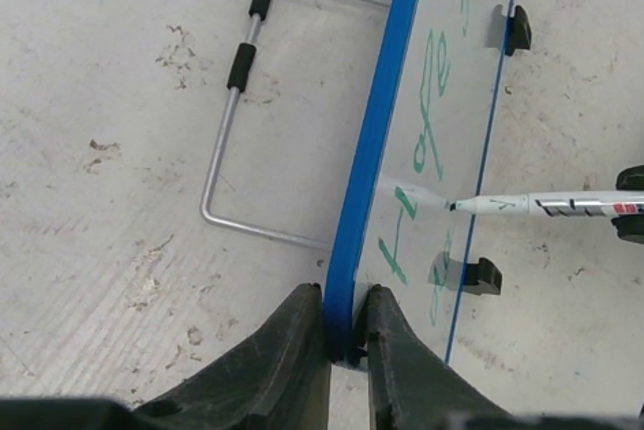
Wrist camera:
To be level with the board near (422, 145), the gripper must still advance five centimetres.
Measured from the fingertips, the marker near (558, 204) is thirteen centimetres away.
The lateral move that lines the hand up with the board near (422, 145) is two centimetres to the right.
